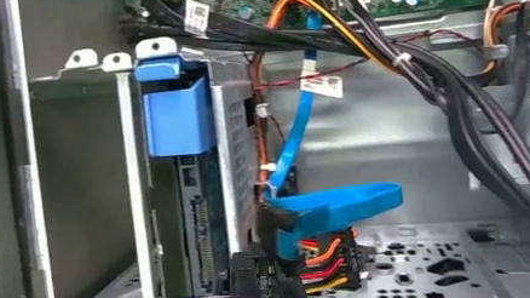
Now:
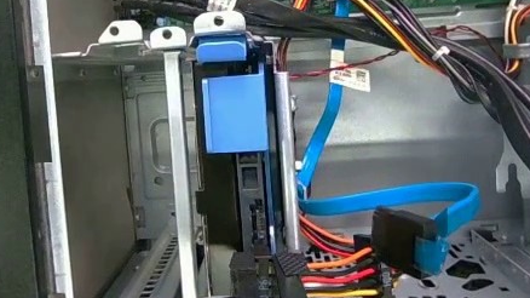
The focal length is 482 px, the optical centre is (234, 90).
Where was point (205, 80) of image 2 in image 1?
[146, 96]
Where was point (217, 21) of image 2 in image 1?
[154, 46]
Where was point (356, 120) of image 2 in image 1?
[349, 124]
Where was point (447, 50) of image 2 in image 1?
[407, 56]
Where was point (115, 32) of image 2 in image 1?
[77, 59]
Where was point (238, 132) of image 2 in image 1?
[175, 139]
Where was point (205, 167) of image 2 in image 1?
[152, 168]
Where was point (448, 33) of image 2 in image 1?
[430, 37]
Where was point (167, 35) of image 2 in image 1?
[116, 60]
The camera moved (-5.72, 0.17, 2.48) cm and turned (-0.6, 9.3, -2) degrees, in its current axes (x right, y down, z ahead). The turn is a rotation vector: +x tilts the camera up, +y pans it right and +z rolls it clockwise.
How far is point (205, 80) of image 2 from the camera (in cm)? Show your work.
Match in image 1: (146, 96)
Lens distortion: small
With the camera's turn undone = (146, 96) rotated by (0.6, -9.3, 2) degrees = (62, 86)
Parallax in x = 62 − 205 = -143 px
Pixels from centre = 62 − 234 = -172 px
Depth = (focal length × move right − pixels from centre × move ahead) / parallax = (482 × (-5.72) − (-172) × 2.48) / (-143) = (-2757.04 − (-426.56)) / (-143) = -2330.48 / (-143) = 16.3 cm
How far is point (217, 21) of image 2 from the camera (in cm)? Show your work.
Match in image 1: (154, 46)
Lens distortion: small
With the camera's turn undone = (154, 46) rotated by (0.6, -9.3, 2) degrees = (72, 35)
Parallax in x = 72 − 217 = -145 px
Pixels from centre = 72 − 234 = -162 px
Depth = (focal length × move right − pixels from centre × move ahead) / parallax = (482 × (-5.72) − (-162) × 2.48) / (-145) = (-2757.04 − (-401.76)) / (-145) = -2355.28 / (-145) = 16.2 cm
